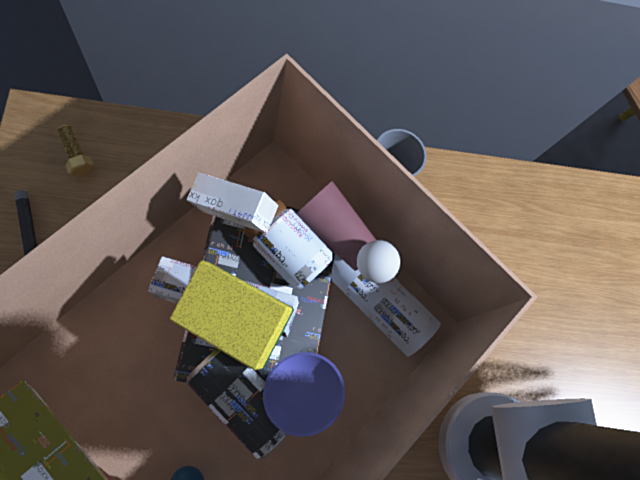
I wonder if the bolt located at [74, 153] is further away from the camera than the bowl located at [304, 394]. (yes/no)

yes

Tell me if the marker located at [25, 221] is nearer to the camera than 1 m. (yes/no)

yes

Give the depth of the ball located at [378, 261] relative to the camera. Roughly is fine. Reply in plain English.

The ball located at [378, 261] sits about 0.64 m away.

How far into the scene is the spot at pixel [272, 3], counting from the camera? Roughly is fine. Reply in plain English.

0.96 m from the camera.

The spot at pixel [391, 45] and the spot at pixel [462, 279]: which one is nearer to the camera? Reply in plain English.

The closer one is the spot at pixel [462, 279].

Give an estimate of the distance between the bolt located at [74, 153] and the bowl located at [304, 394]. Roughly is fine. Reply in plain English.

Somewhere around 0.47 m.

